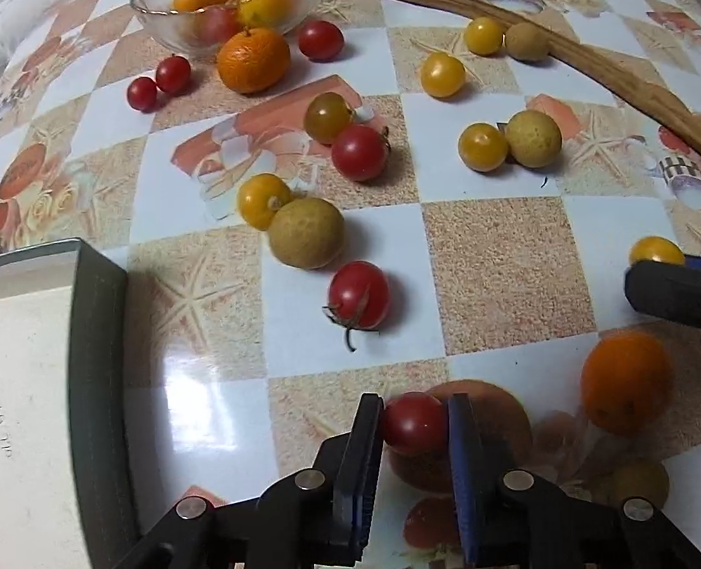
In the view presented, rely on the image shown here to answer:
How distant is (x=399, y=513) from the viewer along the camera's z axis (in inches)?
4.75

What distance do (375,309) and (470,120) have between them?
0.354 ft

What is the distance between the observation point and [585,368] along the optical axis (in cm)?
11.8

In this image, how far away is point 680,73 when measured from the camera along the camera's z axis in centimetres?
18.9

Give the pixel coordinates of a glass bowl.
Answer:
(157, 8)

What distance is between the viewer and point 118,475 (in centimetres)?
12.1

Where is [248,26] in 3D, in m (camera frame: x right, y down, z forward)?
(-0.060, -0.137, 0.172)

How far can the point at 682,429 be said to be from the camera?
11.8cm

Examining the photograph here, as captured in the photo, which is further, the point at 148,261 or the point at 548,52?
the point at 548,52

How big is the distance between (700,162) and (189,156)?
29.1cm

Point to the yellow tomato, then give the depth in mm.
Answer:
[656, 250], 109 mm

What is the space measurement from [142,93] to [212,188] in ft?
0.269

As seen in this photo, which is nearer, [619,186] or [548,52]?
[619,186]

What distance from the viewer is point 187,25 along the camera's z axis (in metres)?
0.157

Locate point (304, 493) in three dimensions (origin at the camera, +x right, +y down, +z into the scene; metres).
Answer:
(-0.011, 0.044, 0.075)

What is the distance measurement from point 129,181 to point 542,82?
0.740ft

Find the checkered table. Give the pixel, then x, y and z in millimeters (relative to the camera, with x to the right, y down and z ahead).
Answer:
(507,271), at (62, -5, 146)

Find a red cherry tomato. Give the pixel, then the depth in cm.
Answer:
[415, 424], 10.7 cm

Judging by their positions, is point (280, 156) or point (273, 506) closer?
point (273, 506)

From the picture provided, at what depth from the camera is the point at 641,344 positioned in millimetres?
105

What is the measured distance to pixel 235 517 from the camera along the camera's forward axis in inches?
2.83

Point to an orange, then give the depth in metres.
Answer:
(253, 59), 0.160 metres
